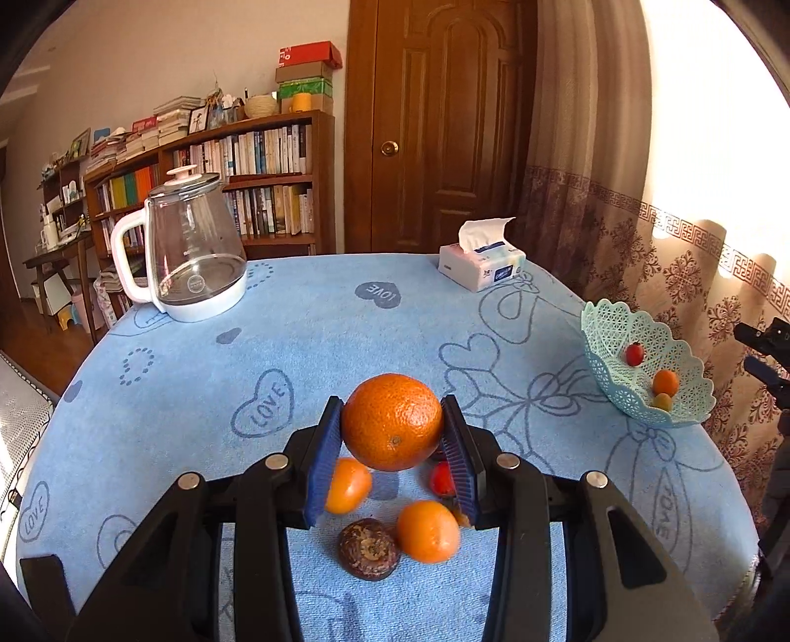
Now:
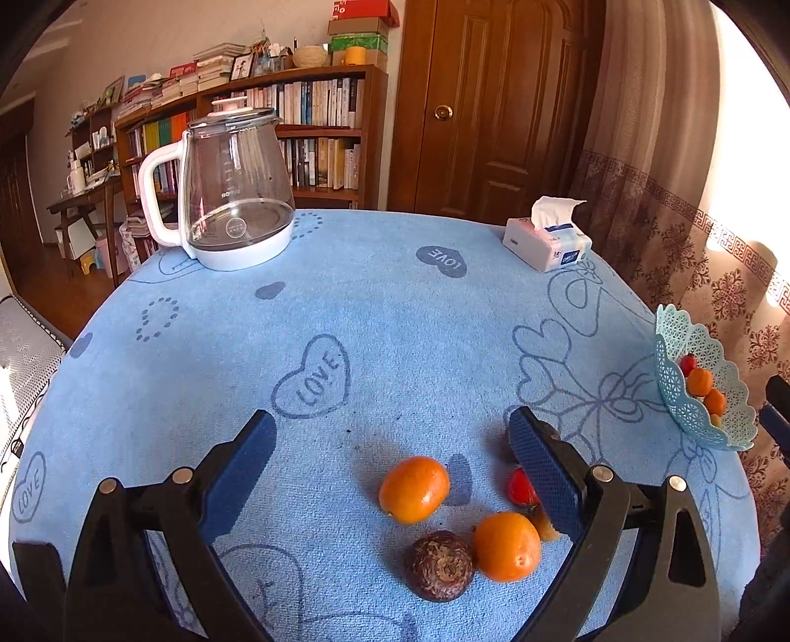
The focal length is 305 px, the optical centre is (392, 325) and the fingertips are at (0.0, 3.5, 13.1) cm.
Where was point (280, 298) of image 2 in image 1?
[237, 342]
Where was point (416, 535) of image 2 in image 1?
[347, 523]
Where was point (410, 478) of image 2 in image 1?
[334, 475]
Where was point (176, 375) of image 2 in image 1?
[155, 411]
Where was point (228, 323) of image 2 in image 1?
[195, 366]
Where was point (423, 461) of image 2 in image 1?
[345, 461]
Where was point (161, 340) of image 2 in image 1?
[141, 383]
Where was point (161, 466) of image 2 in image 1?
[147, 485]
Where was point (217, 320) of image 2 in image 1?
[186, 364]
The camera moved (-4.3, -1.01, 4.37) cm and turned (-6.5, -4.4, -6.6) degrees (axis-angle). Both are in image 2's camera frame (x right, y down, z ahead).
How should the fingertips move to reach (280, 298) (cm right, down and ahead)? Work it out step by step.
Same point in image 1: (237, 342)
Lens distortion: too large to triangulate
Depth ~ 29.2 cm
Right of the camera ~ -11.2 cm
Down from the camera ~ -2.7 cm
From the fingertips = (right, down, depth) - fingertips = (-11.2, -2.7, 29.2) - (0.0, 3.5, 13.1) = (-11.2, -6.2, 16.1) cm
Between the fingers? no
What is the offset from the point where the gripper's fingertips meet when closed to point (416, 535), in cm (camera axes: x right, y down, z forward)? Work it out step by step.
Same point in image 1: (347, 523)
Lens distortion: large, but it has little effect on this depth
With the camera's turn undone = (347, 523) rotated by (6.5, 4.4, 6.6) degrees = (354, 471)
Shift in y = 471 - 535 = -64 px
Pixels from centre = 471 - 325 = 146 px
Depth = (focal length * move down - pixels from centre * move ahead) / shift = (305 * (-1.01) - 146 * 4.37) / (-64) = (-308.05 - 638.02) / (-64) = -946.07 / (-64) = 14.8 cm
Right of the camera ~ 1.4 cm
Down from the camera ~ 12.3 cm
From the fingertips = (right, down, depth) - fingertips = (1.4, 12.3, 14.8) - (0.0, 3.5, 13.1) = (1.4, 8.8, 1.7) cm
Between the fingers? no
